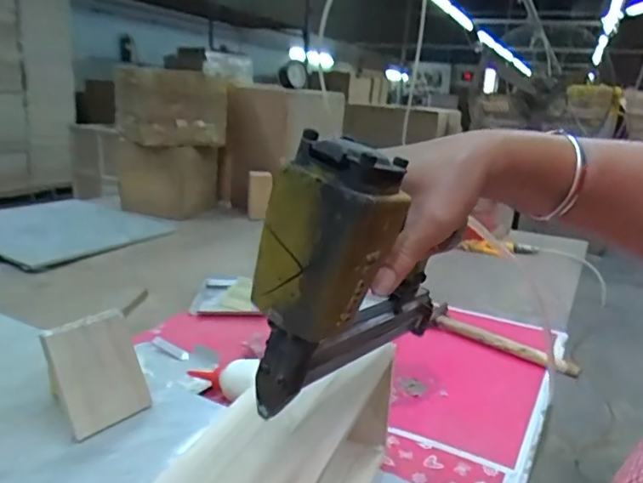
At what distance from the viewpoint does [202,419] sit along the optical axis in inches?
22.93

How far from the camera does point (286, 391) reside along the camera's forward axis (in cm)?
31.2

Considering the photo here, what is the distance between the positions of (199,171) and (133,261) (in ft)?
1.573

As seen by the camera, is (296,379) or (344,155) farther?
(296,379)

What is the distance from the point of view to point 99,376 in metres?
0.556

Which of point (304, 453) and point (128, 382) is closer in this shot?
point (304, 453)

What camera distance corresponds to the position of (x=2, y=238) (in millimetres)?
1220

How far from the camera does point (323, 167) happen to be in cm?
25.6

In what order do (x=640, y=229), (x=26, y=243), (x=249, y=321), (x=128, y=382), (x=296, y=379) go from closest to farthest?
(x=296, y=379)
(x=640, y=229)
(x=128, y=382)
(x=249, y=321)
(x=26, y=243)

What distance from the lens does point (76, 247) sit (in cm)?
124.9

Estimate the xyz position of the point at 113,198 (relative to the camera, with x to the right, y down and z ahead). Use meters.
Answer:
(-0.747, -0.154, 1.894)

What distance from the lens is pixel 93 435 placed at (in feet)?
1.772

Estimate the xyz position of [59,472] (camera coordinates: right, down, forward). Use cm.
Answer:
(-24.4, 21.5, 49.2)

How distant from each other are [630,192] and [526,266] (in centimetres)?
105.1

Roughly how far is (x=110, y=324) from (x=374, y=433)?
313 mm

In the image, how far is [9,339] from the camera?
67.6 centimetres

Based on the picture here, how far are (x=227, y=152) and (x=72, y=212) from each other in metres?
0.442

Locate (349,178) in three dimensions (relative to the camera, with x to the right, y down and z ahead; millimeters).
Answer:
(13, -30, 253)

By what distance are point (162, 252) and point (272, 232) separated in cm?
98.3

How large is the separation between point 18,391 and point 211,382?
0.714 feet

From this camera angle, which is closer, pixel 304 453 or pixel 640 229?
pixel 304 453

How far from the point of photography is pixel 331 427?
0.374m

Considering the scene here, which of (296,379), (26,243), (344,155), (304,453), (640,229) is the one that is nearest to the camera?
(344,155)
